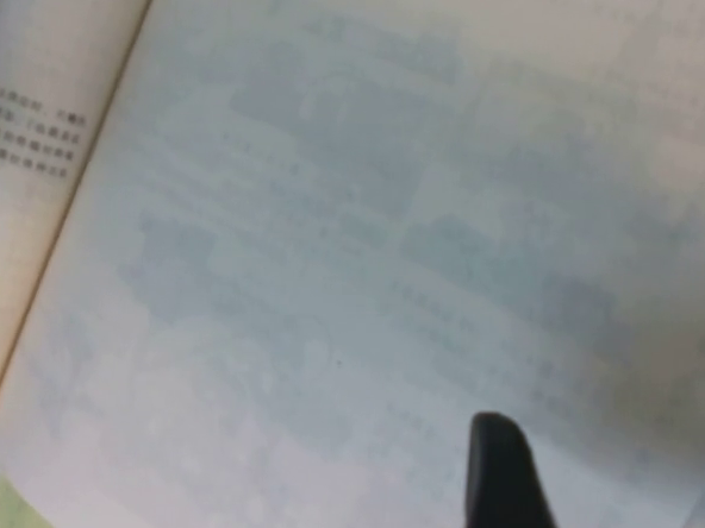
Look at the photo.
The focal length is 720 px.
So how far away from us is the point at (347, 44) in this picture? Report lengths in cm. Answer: The camera is 16.4 cm from the point at (347, 44).
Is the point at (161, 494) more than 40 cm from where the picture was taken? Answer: no
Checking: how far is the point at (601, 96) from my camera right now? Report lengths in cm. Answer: Depth: 13.6 cm.
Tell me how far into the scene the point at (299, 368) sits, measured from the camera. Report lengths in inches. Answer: 6.4 in from the camera.
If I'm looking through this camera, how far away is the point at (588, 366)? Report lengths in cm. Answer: Close to 13.2 cm.
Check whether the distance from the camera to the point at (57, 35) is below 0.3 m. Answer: yes
